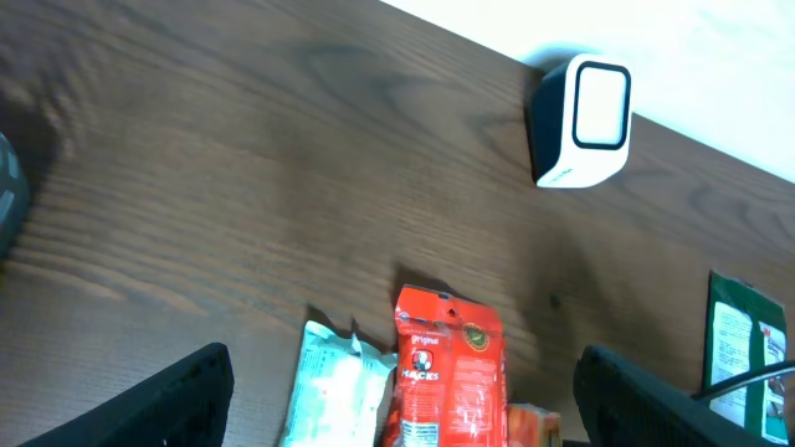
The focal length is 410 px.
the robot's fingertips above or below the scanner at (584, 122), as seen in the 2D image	Below
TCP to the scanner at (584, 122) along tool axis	0.330m
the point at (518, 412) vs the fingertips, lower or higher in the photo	Lower
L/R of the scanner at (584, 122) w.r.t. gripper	Right
